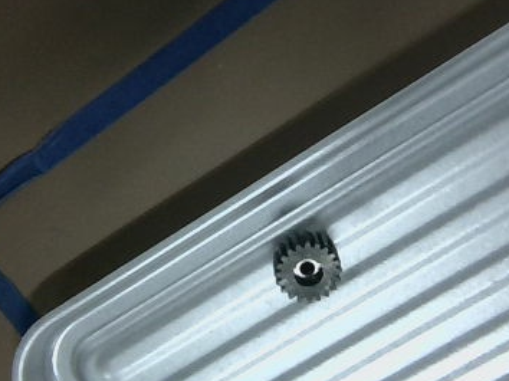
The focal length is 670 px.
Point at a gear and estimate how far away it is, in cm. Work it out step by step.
Position in the image: (306, 262)
Opposite edges: (308, 232), (308, 301)
Apparent span = 301 - 232 = 69 px
Actual span ≈ 2.2 cm
Depth = focal length × actual span / apparent span = 670 × 2.2 / 69 = 21.4 cm
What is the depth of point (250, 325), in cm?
23.0
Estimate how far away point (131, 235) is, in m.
0.229
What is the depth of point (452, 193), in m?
0.218
